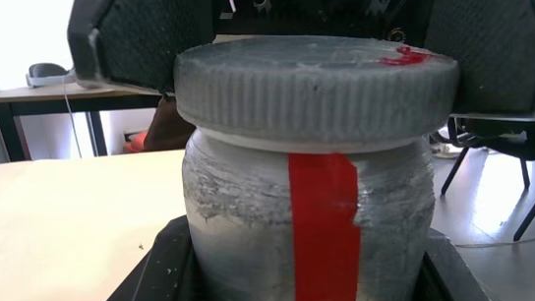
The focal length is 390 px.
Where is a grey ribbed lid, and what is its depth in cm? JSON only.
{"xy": [318, 90], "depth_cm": 5.2}
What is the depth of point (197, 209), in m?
0.066
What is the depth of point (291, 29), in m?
0.112
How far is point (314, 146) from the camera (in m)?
0.055
